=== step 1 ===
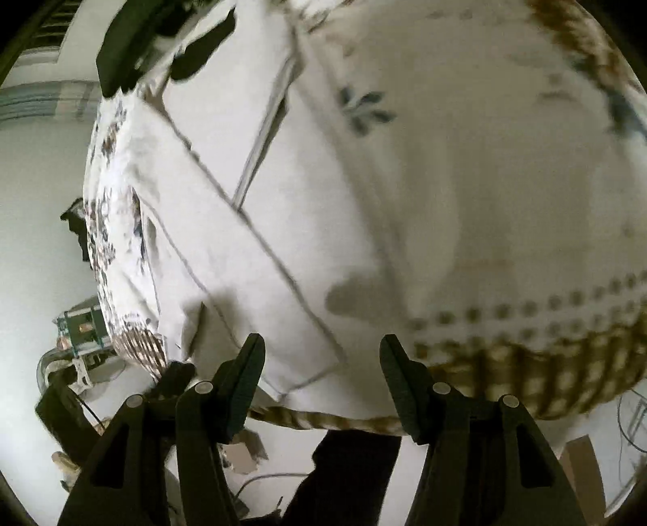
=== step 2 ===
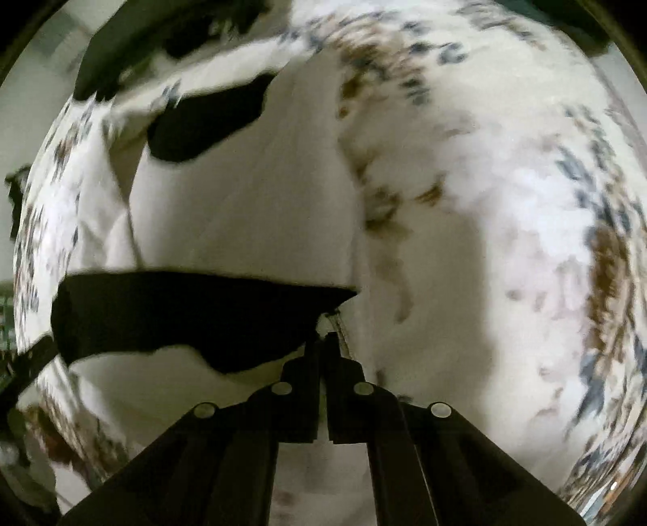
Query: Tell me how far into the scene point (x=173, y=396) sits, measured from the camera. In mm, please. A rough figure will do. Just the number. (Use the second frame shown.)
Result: 108
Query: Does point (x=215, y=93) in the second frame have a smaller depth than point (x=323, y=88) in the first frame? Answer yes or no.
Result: No.
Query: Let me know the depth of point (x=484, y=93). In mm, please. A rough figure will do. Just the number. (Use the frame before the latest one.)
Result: 77
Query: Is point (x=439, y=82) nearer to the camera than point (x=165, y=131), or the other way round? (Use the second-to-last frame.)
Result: point (x=439, y=82)
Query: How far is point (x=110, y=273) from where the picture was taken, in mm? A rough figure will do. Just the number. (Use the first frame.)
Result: 360
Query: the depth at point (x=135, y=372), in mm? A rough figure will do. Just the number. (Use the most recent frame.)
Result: 110
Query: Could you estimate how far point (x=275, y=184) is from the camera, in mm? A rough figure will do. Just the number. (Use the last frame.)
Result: 112
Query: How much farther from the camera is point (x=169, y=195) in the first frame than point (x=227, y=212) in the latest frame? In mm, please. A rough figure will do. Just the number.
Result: 77
